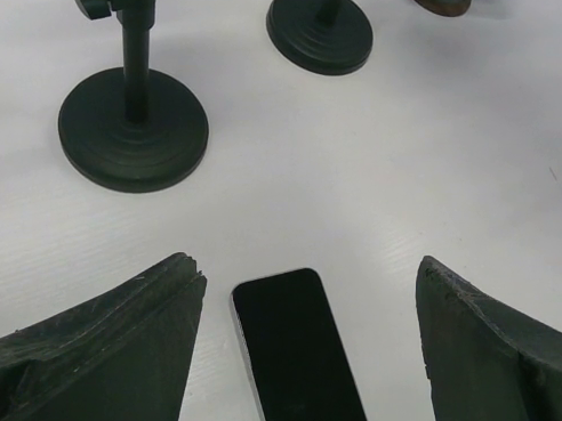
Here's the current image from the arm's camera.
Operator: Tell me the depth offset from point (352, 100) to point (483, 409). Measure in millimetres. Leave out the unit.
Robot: -403
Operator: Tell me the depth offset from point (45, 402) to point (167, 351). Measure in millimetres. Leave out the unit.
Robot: 50
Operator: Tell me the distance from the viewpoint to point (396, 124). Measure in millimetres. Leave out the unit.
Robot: 484
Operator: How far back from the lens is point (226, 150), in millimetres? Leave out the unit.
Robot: 424
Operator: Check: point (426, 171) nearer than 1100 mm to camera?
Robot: yes
